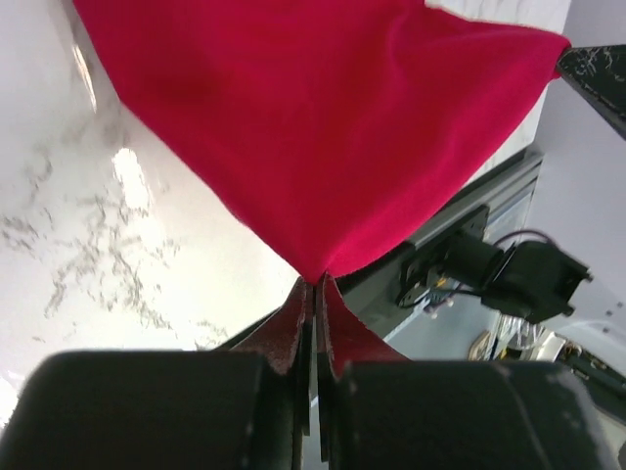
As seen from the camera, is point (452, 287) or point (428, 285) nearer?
point (428, 285)

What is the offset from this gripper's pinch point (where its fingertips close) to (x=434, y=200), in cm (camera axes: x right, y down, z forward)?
(6.0, -3.7, 4.2)

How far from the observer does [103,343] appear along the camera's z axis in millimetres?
221

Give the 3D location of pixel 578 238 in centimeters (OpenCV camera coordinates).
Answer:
(46.9, 0.3, 68.4)

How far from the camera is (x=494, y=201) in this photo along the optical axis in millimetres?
574

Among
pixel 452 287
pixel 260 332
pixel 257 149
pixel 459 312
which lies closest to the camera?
pixel 260 332

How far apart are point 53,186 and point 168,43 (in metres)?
0.084

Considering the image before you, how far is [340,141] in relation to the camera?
184 mm

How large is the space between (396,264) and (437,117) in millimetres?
258

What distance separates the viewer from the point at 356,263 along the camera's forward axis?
161 mm

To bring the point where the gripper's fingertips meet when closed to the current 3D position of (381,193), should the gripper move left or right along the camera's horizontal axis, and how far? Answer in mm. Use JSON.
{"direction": "right", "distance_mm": 30}

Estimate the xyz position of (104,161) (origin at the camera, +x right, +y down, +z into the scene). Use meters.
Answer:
(-0.104, -0.037, 0.185)

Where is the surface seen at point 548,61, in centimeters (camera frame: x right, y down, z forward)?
(12.7, -9.7, 20.9)

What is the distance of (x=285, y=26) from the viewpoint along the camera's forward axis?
203mm

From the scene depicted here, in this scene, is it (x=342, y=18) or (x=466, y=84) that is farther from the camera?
(x=342, y=18)

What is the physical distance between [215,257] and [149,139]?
8.8cm

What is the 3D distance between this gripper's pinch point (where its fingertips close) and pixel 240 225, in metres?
0.123

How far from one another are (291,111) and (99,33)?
0.088 m

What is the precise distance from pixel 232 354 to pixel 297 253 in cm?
10.8

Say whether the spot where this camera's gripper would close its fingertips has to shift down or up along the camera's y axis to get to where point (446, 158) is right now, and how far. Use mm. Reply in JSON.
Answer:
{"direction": "up", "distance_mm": 57}

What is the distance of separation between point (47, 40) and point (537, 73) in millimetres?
236

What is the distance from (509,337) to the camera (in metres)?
1.001

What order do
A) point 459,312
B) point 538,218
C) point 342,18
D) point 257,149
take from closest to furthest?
point 257,149, point 342,18, point 459,312, point 538,218

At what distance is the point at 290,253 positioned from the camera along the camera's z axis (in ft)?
0.467

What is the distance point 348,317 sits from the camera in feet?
0.335

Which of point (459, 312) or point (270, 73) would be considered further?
point (459, 312)

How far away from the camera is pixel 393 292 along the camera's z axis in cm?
45.3
